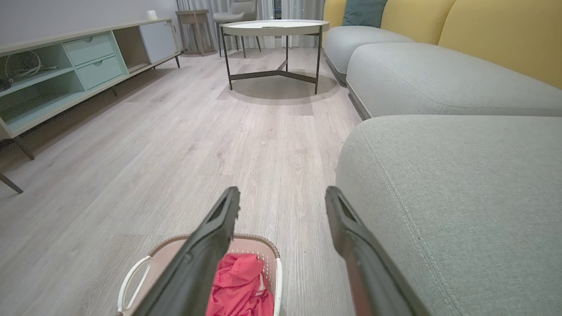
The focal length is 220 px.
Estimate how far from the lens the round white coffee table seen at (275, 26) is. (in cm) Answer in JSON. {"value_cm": 162.5}
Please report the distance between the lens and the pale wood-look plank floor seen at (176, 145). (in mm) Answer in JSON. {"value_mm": 1165}
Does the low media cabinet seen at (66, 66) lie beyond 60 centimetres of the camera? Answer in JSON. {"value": true}
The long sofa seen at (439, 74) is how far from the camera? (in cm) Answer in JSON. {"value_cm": 79.1}
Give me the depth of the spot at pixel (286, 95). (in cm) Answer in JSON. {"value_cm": 173.2}
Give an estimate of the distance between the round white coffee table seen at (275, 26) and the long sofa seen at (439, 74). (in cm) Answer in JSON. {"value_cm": 124.8}
